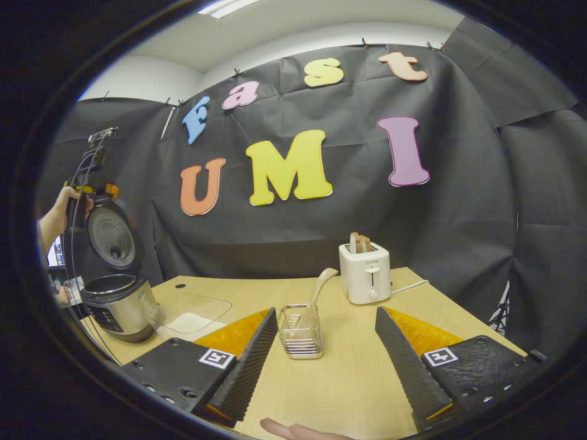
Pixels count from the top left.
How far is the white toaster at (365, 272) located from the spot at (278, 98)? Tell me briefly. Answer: About 94.2 cm apart.
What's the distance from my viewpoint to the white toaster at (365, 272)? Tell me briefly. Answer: 47.4 cm.
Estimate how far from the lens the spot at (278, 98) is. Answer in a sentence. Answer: It's about 82.0 cm away.
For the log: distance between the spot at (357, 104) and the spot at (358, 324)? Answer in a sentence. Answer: I'd say 89.1 cm.
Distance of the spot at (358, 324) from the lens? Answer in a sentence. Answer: It's roughly 39.0 cm from the lens.
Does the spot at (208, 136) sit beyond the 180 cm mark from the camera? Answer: No
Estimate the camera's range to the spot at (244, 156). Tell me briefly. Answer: Around 87.6 cm.
